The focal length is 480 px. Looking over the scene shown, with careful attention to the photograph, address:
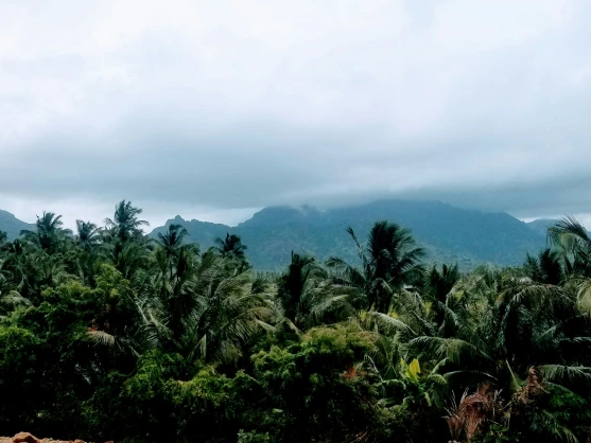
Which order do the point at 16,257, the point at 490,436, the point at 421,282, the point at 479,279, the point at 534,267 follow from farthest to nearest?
1. the point at 16,257
2. the point at 421,282
3. the point at 479,279
4. the point at 534,267
5. the point at 490,436

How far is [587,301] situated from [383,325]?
232 inches

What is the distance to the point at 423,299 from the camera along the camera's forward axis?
52.0ft

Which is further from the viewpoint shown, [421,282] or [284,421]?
[421,282]

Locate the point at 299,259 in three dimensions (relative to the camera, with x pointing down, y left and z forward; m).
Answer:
(1.28, -0.17, 16.42)

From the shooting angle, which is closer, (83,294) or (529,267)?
(83,294)

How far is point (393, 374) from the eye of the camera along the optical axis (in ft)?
39.5

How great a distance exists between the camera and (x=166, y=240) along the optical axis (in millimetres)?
42905

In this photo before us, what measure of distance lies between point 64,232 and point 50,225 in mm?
1738

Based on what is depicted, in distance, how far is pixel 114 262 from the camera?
18328 mm

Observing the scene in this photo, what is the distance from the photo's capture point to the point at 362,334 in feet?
37.5

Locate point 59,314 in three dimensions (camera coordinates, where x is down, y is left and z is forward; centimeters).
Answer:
(220, 559, 1192)

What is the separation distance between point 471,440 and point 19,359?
10199 mm

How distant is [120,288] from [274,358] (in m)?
4.65

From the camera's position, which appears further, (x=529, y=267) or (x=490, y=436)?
(x=529, y=267)

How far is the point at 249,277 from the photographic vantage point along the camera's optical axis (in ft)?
55.3

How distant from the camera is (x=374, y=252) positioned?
23.0 meters

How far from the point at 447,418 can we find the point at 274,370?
4.00 m

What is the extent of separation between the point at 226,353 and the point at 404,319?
5065mm

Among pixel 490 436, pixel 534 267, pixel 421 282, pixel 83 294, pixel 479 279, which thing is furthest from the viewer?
pixel 421 282

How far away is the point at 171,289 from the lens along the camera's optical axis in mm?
13665

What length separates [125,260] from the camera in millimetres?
16863

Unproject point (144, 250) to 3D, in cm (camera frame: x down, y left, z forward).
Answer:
(189, 983, 3224)
